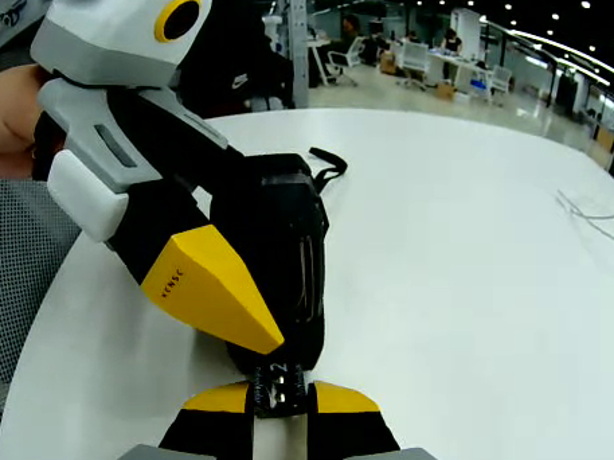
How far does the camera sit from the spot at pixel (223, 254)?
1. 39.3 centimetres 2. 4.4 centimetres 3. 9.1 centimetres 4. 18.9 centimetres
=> 3
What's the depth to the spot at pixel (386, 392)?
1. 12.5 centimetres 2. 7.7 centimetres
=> 1
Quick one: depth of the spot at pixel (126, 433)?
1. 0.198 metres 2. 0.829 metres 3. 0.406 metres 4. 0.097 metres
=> 4
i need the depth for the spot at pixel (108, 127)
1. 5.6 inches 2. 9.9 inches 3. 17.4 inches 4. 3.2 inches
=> 4
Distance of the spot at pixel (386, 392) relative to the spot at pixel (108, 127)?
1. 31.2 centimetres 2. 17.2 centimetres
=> 2
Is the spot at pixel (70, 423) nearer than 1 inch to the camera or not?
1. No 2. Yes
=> 1
